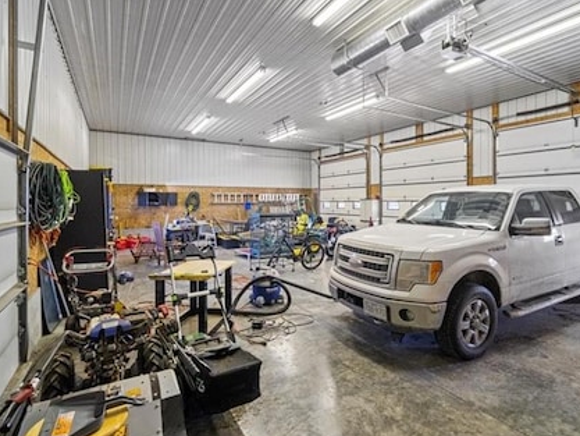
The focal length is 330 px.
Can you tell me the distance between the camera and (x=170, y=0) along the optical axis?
4.63m

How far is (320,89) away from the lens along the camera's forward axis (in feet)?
26.8

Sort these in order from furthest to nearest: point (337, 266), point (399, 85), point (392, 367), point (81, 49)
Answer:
1. point (399, 85)
2. point (81, 49)
3. point (337, 266)
4. point (392, 367)

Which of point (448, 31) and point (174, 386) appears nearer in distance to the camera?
point (174, 386)

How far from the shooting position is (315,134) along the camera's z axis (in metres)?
13.7

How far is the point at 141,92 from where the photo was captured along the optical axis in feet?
29.4

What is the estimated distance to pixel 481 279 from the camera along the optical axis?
3388 millimetres

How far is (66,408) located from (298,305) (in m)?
3.92

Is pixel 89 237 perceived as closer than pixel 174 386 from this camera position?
No

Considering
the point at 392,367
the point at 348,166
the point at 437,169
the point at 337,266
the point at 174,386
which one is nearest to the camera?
the point at 174,386

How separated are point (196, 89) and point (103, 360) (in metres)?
7.34

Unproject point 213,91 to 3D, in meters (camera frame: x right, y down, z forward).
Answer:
(-1.93, -3.34, 8.53)

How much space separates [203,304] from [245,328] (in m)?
0.83

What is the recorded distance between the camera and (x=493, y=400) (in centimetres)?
264

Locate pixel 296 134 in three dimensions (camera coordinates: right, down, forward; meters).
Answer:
(0.39, -3.59, 13.62)

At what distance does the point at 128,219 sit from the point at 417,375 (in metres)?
13.8

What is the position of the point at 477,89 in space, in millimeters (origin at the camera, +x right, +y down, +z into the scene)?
(4961, -3376, 7897)

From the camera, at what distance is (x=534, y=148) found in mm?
8061

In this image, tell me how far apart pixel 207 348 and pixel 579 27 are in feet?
23.5

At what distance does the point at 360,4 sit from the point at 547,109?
6.71 metres

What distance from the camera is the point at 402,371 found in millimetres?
3180

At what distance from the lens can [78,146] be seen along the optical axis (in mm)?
9296

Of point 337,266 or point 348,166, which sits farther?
point 348,166
